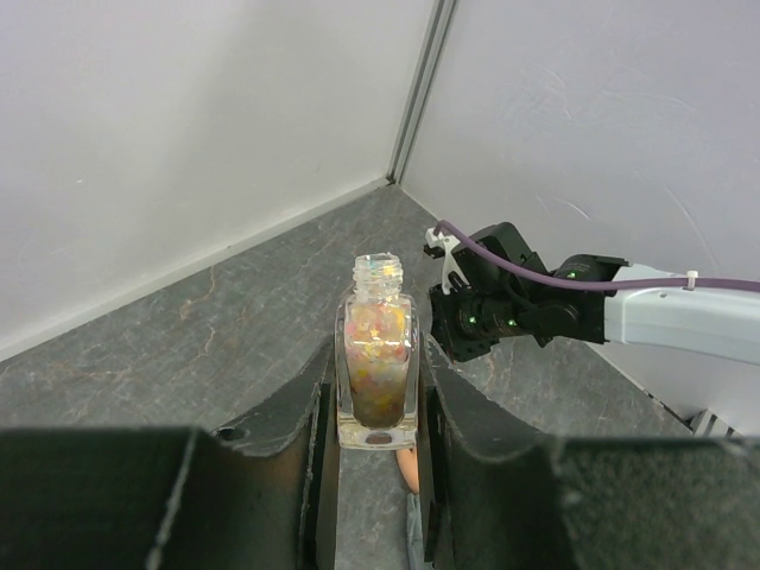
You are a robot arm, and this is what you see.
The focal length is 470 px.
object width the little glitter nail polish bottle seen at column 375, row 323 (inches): 0.8
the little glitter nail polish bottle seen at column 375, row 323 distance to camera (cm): 11.3
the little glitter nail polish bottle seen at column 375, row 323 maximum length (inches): 1.9
